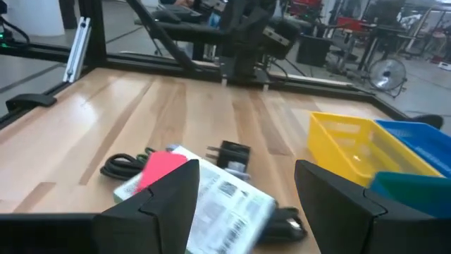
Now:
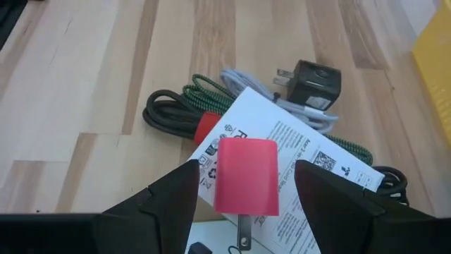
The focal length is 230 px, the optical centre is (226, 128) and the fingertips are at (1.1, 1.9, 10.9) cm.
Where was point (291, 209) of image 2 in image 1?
[200, 215]
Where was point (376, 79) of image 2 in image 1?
[284, 161]
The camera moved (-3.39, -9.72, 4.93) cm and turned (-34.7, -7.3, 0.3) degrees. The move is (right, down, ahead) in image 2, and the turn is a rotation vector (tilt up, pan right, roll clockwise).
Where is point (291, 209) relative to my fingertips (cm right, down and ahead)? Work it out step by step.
In image 1: (200, 215)
Lens distortion: small
Without the rotation = (200, 215) rotated by (34.7, 7.3, -0.3) degrees = (231, 71)
Parallax in y = 71 - 209 = -138 px
Pixels from centre = 71 - 128 = -57 px
Depth = (focal length * move down - pixels from centre * move ahead) / parallax = (230 * (-9.72) - (-57) * 4.93) / (-138) = (-2235.6 - (-281.01)) / (-138) = -1954.59 / (-138) = 14.2 cm
Right of the camera = (x - centre x) * depth / focal length = (291 - 226) * 14.2 / 230 = 4.0 cm
Down from the camera = (y - centre y) * depth / focal length = (209 - 128) * 14.2 / 230 = 5.0 cm
Offset = (right, down, depth) - fingertips = (4.0, 5.0, 14.2) - (1.1, 1.9, 10.9) = (2.9, 3.1, 3.3) cm
Would the fingertips close on that exact spot? no
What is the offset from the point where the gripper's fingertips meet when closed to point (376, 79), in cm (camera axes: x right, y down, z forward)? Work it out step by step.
In image 1: (284, 161)
Lens distortion: small
Without the rotation = (284, 161) rotated by (34.7, 7.3, -0.3) degrees = (325, 11)
Parallax in y = 11 - 79 = -68 px
Pixels from centre = 11 - 128 = -117 px
Depth = (focal length * move down - pixels from centre * move ahead) / parallax = (230 * (-9.72) - (-117) * 4.93) / (-68) = (-2235.6 - (-576.81)) / (-68) = -1658.79 / (-68) = 24.4 cm
Right of the camera ≈ 16.1 cm
Down from the camera ≈ -5.3 cm
Offset = (right, down, depth) - fingertips = (16.1, -5.3, 24.4) - (1.1, 1.9, 10.9) = (15.0, -7.2, 13.5) cm
Would the fingertips close on that exact spot? no
